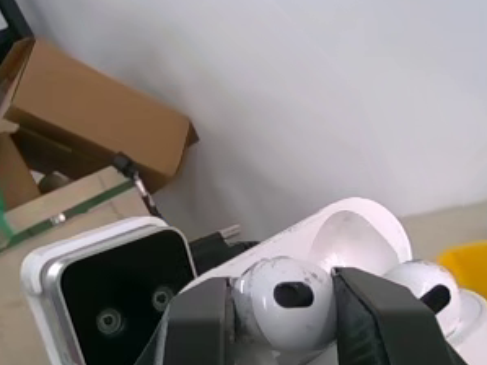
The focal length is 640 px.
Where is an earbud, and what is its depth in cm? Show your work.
Location: (425, 281)
Edge pixels: (404, 263), (459, 317)
Size in pixels = √((459 − 404)² + (317 − 263)²) = 77 px
Real size ≈ 1.4 cm
Distance = focal length × real size ÷ size in pixels = 640 × 1.4 ÷ 77 = 11.6 cm
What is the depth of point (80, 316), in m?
0.183
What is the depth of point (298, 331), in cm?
9.5
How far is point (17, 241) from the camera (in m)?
1.063
